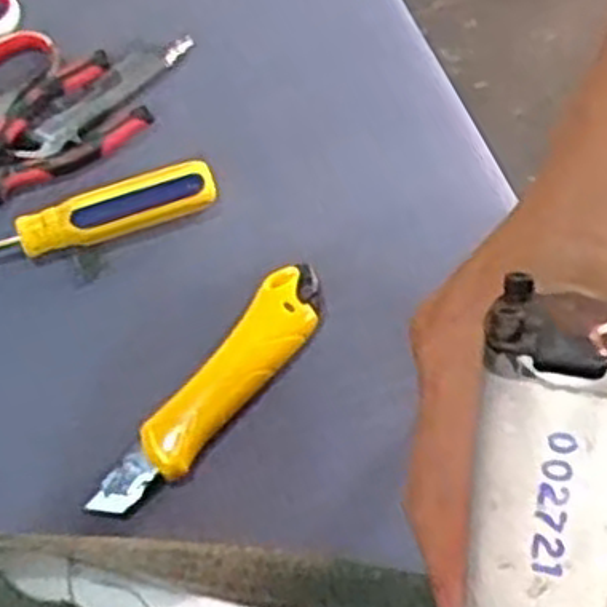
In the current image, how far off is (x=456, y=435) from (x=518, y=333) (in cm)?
5.5

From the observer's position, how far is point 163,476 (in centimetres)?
53.6

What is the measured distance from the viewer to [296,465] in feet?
1.788

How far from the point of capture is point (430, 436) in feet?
0.943

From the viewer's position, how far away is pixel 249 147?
648mm

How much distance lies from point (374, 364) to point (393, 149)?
163mm

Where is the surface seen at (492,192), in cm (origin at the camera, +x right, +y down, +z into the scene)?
(12.0, -7.0, 64.0)

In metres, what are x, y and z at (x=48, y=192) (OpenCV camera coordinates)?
(-0.152, -0.068, 0.637)

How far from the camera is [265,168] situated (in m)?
0.638

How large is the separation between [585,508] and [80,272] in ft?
1.394

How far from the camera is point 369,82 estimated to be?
70.6 cm

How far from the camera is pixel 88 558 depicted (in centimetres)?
33.6

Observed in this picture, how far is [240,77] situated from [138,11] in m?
0.087

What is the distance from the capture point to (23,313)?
1.998 ft

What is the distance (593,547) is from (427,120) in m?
0.476

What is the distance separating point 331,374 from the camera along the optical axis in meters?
0.567

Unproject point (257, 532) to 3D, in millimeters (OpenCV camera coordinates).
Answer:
(-22, 114, 529)

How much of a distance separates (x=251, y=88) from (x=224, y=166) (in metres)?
0.078
